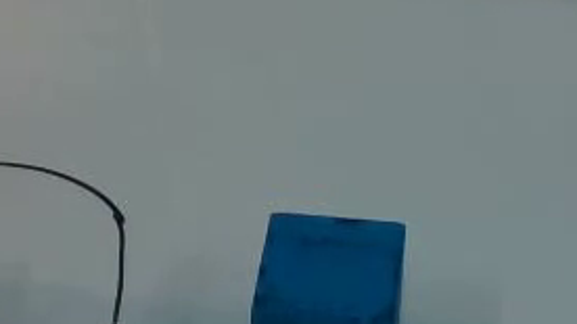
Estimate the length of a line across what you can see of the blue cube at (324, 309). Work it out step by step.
Physical span ≈ 4.9 cm
Endpoints: (254, 303), (398, 316)
Span in the image = √((398 - 254)² + (316 - 303)²) = 145 px
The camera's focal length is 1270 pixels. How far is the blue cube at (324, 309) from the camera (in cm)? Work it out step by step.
Depth = focal length × physical span / span in the image = 1270 × 4.9 / 145 = 42.9 cm
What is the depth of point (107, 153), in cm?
55.6
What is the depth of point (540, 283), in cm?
50.6
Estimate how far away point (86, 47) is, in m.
0.604
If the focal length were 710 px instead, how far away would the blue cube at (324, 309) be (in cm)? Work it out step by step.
Depth = focal length × physical span / span in the image = 710 × 4.9 / 145 = 24.0 cm
